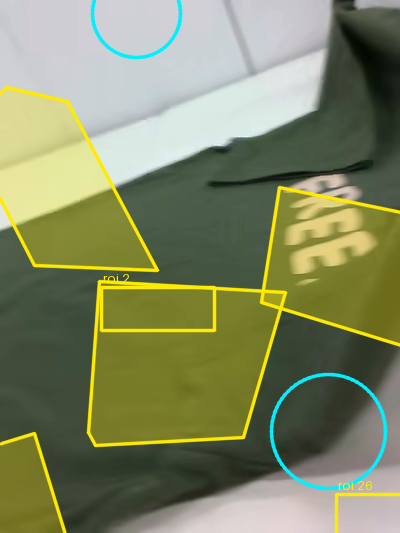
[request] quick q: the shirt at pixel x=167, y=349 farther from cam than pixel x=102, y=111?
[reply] No.
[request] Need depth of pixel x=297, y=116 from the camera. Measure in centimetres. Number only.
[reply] 63.3
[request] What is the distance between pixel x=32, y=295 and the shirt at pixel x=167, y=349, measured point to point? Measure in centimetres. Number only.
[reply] 22.0
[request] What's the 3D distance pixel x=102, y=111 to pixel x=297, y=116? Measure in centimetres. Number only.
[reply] 48.2
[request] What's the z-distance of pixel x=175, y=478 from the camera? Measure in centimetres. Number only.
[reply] 25.1
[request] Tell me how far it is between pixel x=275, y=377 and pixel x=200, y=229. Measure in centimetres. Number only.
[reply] 22.0
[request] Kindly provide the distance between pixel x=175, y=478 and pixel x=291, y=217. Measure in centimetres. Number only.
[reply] 23.9
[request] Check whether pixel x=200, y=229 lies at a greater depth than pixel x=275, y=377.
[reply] Yes.
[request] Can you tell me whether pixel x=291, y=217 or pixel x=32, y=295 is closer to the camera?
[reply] pixel x=291, y=217
